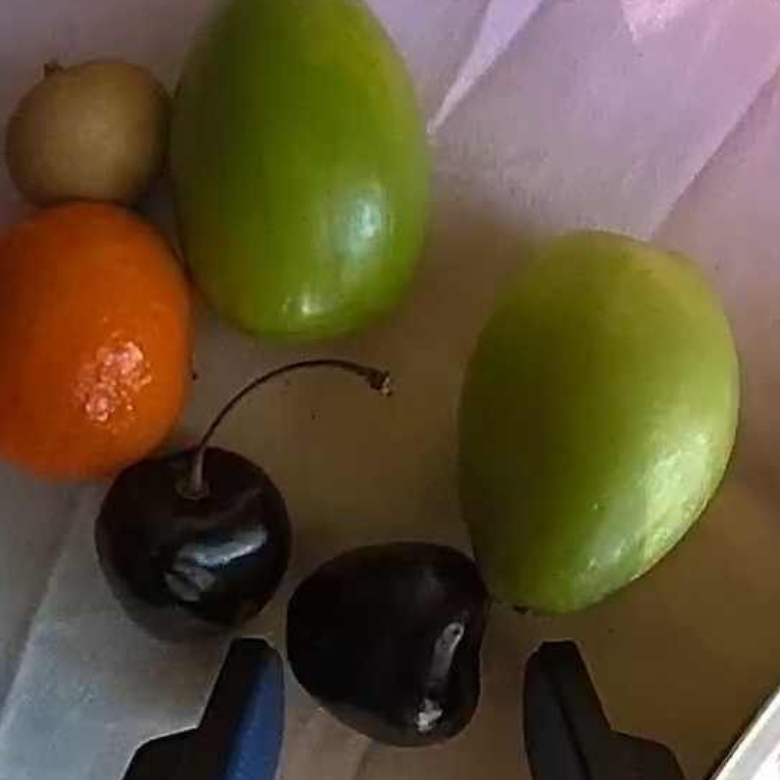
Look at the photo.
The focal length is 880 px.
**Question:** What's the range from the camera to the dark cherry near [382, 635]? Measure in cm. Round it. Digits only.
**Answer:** 11

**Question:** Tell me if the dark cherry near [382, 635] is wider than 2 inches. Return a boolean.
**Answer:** false

